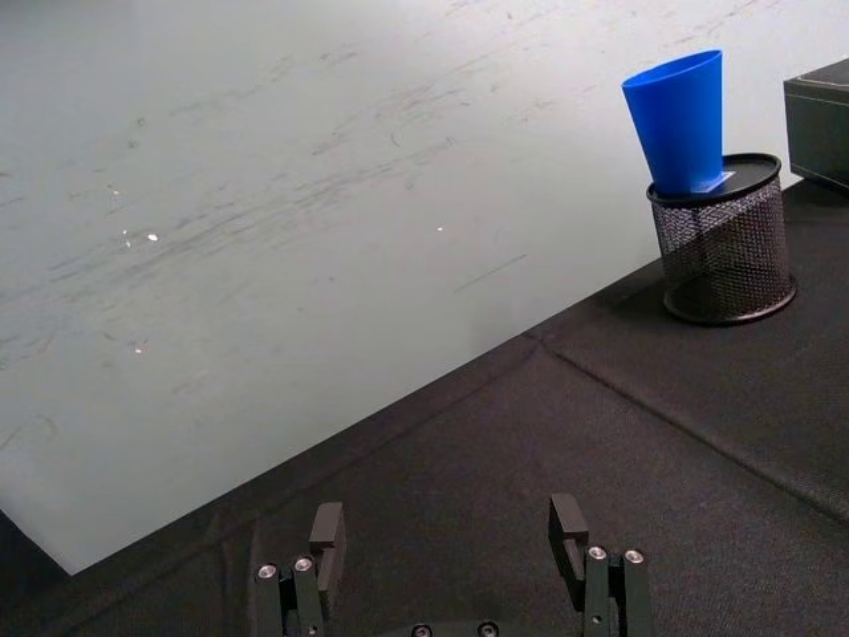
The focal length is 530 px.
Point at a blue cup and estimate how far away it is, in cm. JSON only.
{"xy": [673, 98], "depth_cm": 33.4}
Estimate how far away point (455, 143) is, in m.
0.671
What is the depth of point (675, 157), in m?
0.356
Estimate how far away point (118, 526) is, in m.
0.697
